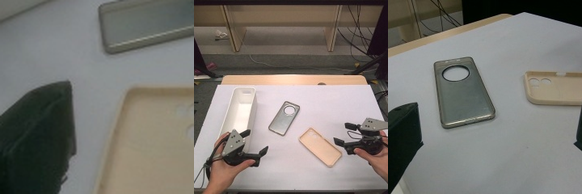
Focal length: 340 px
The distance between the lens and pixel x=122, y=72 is three hundred seven millimetres.
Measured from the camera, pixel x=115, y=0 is three hundred ninety millimetres away.
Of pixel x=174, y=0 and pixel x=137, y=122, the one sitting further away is pixel x=174, y=0.
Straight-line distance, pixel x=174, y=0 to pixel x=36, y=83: one hundred seventy millimetres.
